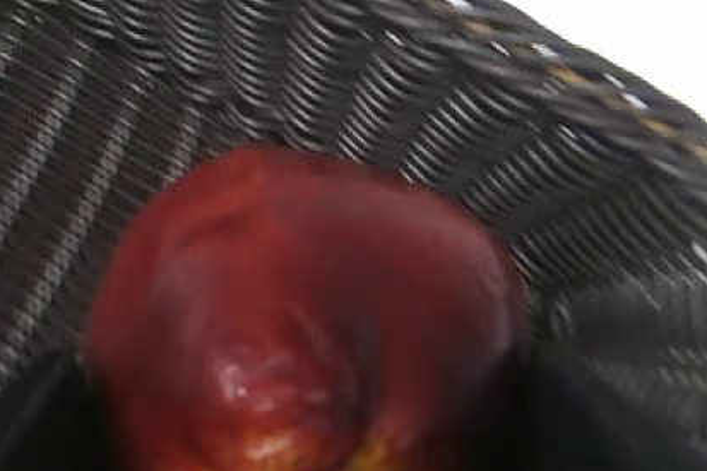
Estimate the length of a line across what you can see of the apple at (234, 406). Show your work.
True span ≈ 4.8 cm
Edges: (97, 383), (478, 447)
Span in pixels = √((478 − 97)² + (447 − 383)²) = 386 px
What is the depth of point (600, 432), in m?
0.094
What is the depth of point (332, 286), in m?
0.097
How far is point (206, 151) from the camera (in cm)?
27.8
